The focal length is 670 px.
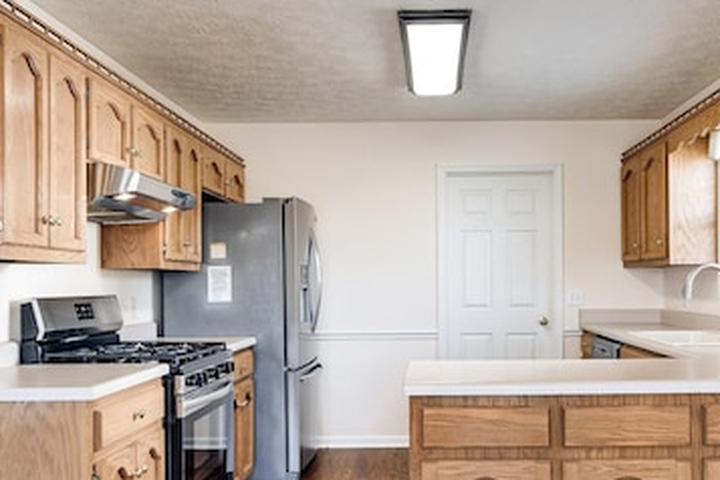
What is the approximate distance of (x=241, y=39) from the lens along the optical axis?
10.8 feet

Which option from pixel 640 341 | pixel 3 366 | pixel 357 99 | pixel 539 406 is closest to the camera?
pixel 539 406

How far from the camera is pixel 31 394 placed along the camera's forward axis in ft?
7.07

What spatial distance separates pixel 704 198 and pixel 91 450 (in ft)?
10.9

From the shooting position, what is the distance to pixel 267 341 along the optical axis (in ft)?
13.1

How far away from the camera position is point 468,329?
15.7 ft

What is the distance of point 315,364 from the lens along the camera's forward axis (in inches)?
176

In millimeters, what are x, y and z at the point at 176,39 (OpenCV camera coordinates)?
(-848, -938, 3316)

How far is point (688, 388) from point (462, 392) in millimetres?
684

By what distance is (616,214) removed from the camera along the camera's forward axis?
15.4 feet

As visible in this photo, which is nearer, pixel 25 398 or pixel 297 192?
pixel 25 398

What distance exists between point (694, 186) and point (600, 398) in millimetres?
2242

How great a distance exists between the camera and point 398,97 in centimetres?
421

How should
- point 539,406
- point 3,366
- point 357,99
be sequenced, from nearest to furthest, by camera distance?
point 539,406 < point 3,366 < point 357,99

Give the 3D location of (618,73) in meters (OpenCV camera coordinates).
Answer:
(1.44, -0.93, 3.67)

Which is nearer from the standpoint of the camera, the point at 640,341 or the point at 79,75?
the point at 79,75

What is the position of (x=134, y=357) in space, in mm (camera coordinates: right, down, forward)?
(-922, 491, 2867)

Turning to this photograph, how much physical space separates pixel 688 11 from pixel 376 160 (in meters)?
2.45

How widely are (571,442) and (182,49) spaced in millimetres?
2618

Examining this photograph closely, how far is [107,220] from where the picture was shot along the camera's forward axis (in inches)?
132

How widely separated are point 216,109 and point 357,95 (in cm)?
102

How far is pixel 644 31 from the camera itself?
3055 millimetres

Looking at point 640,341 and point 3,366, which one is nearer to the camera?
point 3,366
